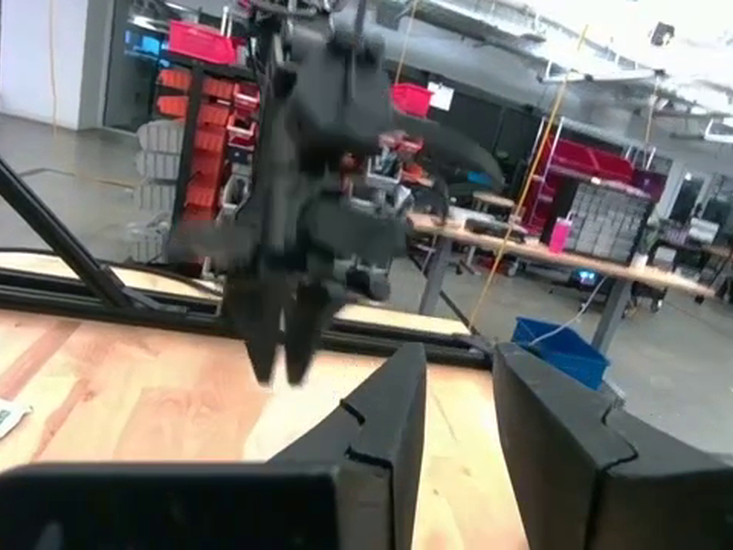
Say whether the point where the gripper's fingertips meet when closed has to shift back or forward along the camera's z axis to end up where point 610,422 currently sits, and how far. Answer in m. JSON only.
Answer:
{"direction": "back", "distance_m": 0.042}

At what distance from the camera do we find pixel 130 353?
0.554 m

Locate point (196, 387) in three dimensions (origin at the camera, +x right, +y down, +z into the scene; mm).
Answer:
(-173, 115, 521)

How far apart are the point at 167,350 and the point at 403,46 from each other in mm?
4859

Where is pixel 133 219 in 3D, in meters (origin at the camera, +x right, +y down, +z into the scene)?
(-1.275, -0.307, 2.830)

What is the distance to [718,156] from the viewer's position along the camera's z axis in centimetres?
484.7

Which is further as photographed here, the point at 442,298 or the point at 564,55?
the point at 564,55

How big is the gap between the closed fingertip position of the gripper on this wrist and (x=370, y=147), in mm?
232

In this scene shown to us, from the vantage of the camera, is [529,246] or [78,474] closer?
[78,474]

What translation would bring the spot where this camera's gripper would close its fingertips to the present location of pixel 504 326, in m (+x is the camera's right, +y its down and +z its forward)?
(0.902, 0.321, 3.101)

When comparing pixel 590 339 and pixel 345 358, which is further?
pixel 590 339

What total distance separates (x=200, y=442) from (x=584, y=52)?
17.679ft

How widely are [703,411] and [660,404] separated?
0.314 meters

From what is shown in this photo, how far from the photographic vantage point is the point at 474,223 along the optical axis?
242.4cm

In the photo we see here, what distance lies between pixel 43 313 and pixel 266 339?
15.28 inches

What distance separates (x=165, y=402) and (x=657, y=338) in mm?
4475

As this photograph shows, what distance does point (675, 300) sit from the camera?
17.960 ft

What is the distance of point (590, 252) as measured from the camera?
2.503 m

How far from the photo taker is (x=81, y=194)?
3.602 meters

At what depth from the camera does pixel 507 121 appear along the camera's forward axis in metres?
4.539

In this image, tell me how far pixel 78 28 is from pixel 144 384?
17.507ft

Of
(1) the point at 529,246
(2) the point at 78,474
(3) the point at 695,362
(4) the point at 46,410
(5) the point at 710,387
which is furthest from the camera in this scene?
(3) the point at 695,362

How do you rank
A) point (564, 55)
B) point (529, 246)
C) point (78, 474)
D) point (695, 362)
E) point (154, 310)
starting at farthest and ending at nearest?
point (564, 55) → point (695, 362) → point (529, 246) → point (154, 310) → point (78, 474)

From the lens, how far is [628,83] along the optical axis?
4.856 m

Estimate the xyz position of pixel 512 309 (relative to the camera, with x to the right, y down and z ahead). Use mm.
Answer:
(1097, 258, 3615)

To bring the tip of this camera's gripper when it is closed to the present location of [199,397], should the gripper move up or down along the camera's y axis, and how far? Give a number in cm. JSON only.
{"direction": "down", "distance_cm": 10.3}

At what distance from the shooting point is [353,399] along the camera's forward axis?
0.077 m
